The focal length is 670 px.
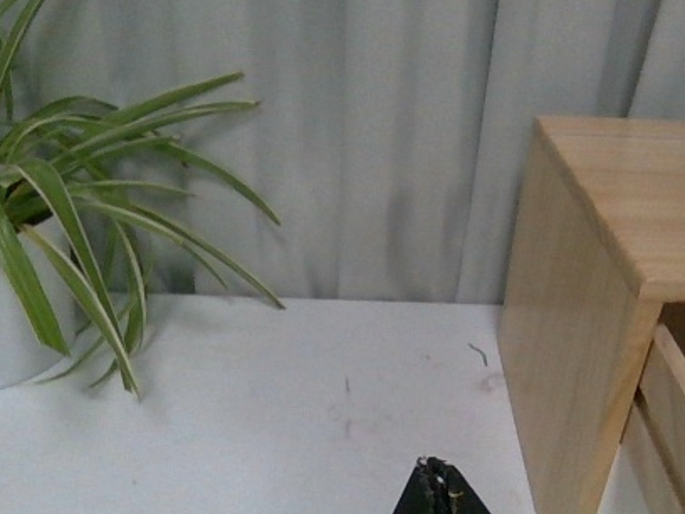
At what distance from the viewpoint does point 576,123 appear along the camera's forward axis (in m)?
0.500

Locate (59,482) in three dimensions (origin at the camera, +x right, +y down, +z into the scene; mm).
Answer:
(-193, 154, 450)

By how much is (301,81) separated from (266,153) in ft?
0.234

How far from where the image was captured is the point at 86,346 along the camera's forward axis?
1.918ft

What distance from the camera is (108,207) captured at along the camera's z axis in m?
0.501

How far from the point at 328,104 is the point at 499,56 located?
145 millimetres

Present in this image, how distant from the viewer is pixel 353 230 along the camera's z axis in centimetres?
63.5

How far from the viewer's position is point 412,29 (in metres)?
0.533

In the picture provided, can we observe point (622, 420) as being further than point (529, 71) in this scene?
No

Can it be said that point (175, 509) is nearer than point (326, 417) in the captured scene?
Yes

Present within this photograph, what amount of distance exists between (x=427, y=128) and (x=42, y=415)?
38.4 cm

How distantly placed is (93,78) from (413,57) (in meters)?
0.265

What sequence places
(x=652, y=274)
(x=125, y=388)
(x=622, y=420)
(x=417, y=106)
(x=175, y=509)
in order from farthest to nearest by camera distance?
1. (x=417, y=106)
2. (x=125, y=388)
3. (x=175, y=509)
4. (x=622, y=420)
5. (x=652, y=274)

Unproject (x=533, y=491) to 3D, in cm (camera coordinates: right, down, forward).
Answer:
(13.0, 16.0, 44.0)

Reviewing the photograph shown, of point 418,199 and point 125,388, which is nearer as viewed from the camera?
point 125,388

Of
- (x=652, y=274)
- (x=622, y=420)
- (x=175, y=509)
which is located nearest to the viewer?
(x=652, y=274)

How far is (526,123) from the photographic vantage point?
54.9 centimetres

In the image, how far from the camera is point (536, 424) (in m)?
0.442

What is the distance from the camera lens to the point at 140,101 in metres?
0.585

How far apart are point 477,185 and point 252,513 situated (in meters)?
0.329

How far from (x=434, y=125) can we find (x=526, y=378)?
225mm

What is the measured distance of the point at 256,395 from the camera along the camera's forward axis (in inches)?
21.23

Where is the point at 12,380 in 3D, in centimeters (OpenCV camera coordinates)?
(-26.4, 9.9, 53.6)
